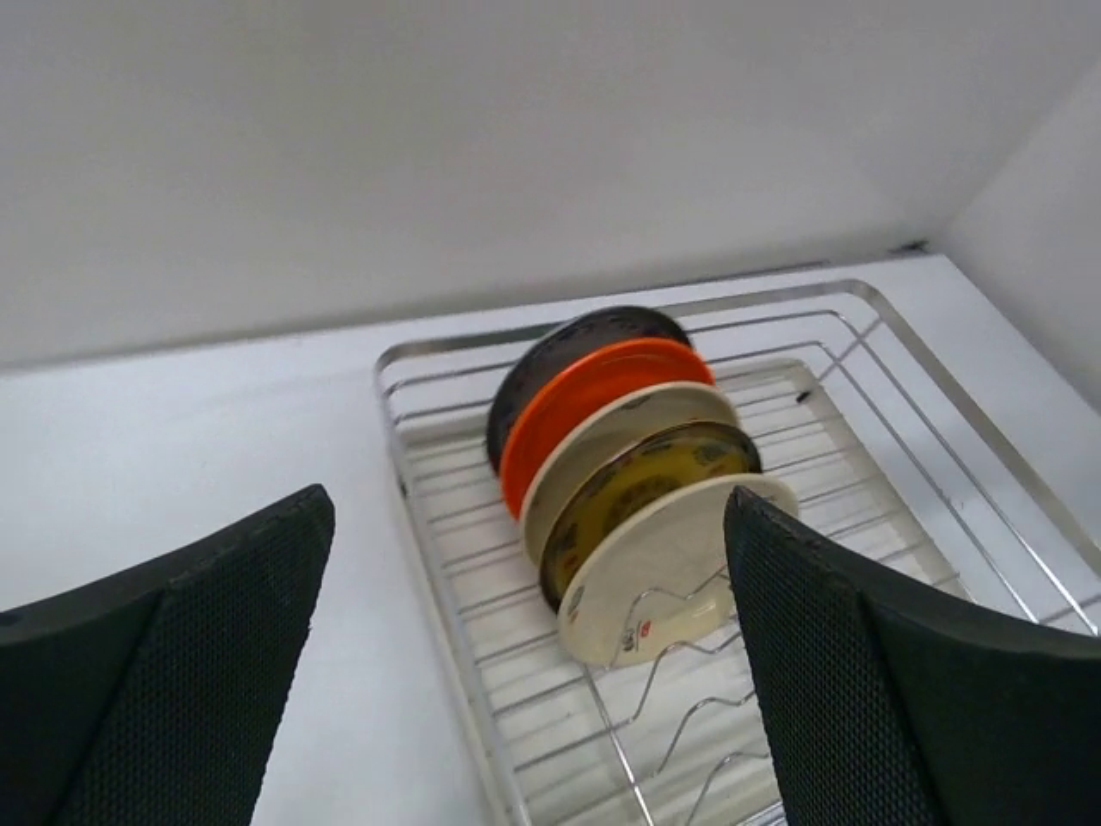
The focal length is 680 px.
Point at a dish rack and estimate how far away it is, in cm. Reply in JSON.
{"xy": [900, 472], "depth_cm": 60.3}
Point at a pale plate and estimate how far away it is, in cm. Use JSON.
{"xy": [656, 408], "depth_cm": 36.8}
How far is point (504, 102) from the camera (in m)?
0.44
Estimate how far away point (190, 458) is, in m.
0.46
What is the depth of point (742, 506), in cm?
13.3
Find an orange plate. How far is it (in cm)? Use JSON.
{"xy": [621, 369], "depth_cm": 37.6}
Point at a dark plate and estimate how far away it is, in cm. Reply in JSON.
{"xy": [609, 326], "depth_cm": 38.2}
